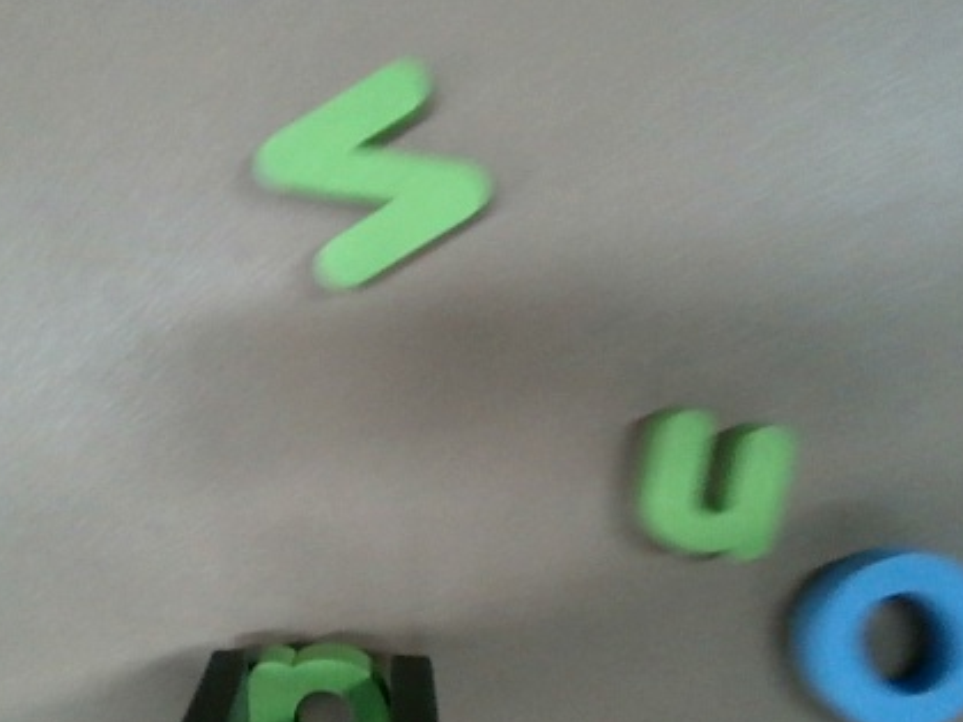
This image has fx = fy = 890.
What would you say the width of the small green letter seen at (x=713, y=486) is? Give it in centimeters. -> About 2.6cm, judging by the image.
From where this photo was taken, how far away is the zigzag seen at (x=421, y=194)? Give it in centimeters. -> The zigzag seen at (x=421, y=194) sits about 15.3cm away.
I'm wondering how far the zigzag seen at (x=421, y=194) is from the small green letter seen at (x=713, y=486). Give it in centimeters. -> Roughly 7.4cm in a straight line.
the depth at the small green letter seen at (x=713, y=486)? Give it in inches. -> I'd say 6.3in.
